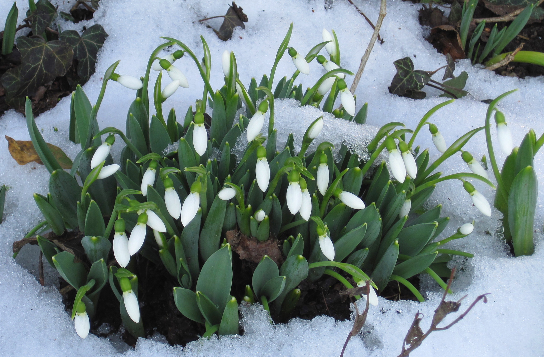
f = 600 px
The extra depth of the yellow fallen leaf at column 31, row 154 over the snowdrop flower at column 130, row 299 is 10.3 centimetres.
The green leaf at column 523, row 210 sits 34.1 centimetres from the camera.
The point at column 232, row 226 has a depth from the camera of 32.8 centimetres.
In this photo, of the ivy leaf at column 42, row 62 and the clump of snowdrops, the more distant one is the ivy leaf.
